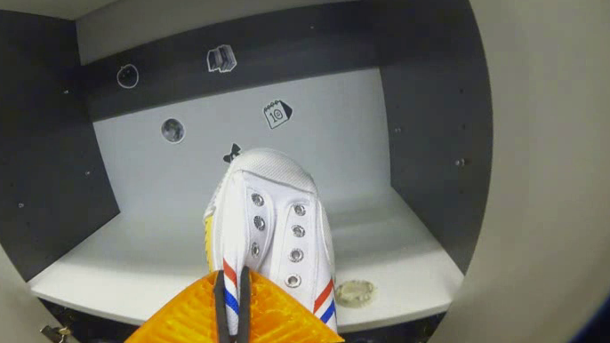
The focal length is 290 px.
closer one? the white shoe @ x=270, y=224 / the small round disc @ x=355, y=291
The white shoe.

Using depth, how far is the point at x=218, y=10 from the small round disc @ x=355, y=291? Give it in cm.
43.5 centimetres.

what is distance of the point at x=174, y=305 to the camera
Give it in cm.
9.6 centimetres.

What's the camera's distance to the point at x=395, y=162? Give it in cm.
41.7 centimetres.

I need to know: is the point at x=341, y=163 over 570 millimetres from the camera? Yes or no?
No.

